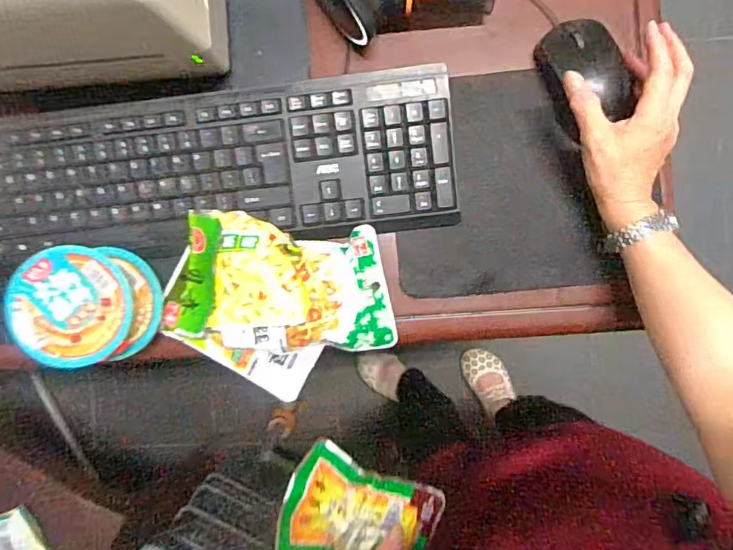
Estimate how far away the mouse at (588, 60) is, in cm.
45.0
